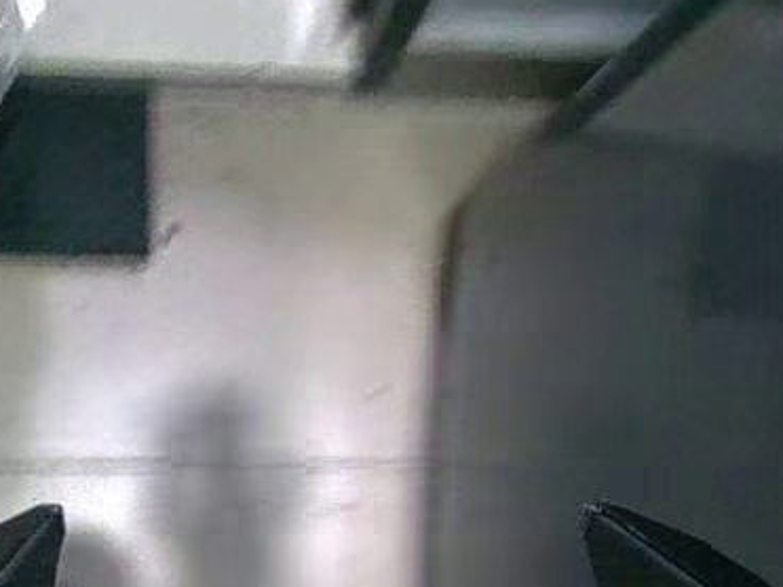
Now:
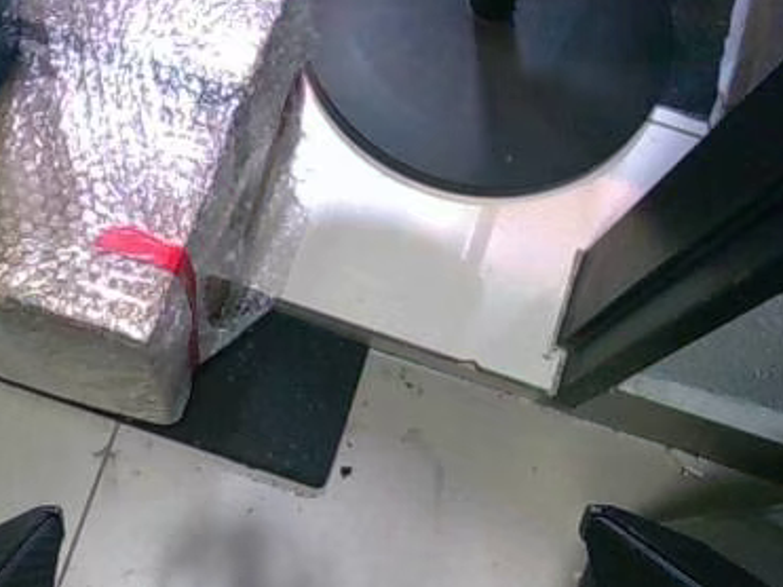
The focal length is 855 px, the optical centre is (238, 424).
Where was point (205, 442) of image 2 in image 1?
[9, 244]
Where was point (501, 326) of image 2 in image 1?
[280, 20]
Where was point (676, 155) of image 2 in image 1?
out of view
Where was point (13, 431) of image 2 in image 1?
out of view
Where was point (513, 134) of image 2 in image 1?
out of view
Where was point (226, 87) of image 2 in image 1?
out of view
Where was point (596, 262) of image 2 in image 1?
out of view
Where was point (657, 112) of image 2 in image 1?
out of view
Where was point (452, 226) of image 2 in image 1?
out of view
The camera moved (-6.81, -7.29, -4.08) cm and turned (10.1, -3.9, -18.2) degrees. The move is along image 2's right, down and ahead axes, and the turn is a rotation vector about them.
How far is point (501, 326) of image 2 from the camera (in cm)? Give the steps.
Same point in image 1: (280, 20)
Lens distortion: small
Without the rotation = (280, 20) rotated by (-10.1, 3.9, 18.2) degrees = (429, 226)
Parallax in y = 226 - 326 = -100 px
Pixels from centre = 226 - 424 = -198 px
Depth = (focal length · move down - pixels from centre · move ahead) / parallax = (855 · (-7.29) - (-198) · (-4.08)) / (-100) = (-6232.95 - 807.84) / (-100) = -7040.79 / (-100) = 70.4 cm
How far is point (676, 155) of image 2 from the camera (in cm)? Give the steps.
Same point in image 1: out of view, so can't triangulate
Estimated depth ≈ 71.6 cm
